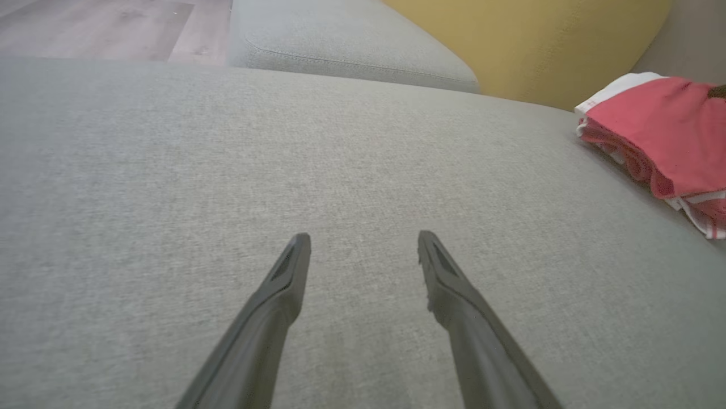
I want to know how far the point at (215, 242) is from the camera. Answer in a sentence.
The depth of the point at (215, 242) is 0.134 metres.
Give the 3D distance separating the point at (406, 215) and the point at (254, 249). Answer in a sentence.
The direct distance between the point at (406, 215) and the point at (254, 249) works out to 0.092 metres.
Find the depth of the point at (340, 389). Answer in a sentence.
The distance between the camera and the point at (340, 389) comes out to 0.108 metres.
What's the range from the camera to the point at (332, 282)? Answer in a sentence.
The camera is separated from the point at (332, 282) by 0.135 metres.
